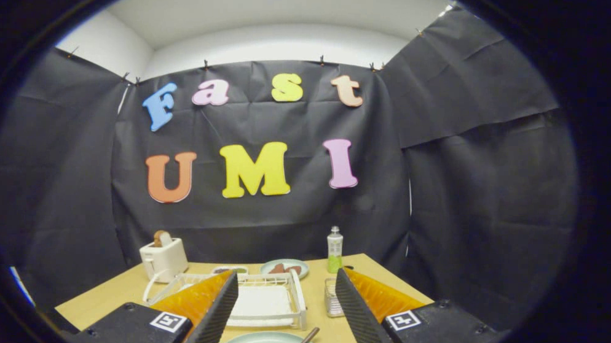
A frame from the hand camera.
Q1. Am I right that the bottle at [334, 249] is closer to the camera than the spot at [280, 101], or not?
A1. Yes

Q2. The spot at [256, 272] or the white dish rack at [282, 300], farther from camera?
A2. spot at [256, 272]

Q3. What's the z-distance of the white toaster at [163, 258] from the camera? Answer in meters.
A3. 0.514

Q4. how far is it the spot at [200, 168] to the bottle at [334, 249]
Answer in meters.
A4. 0.800

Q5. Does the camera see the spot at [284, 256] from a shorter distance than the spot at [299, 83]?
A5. Yes

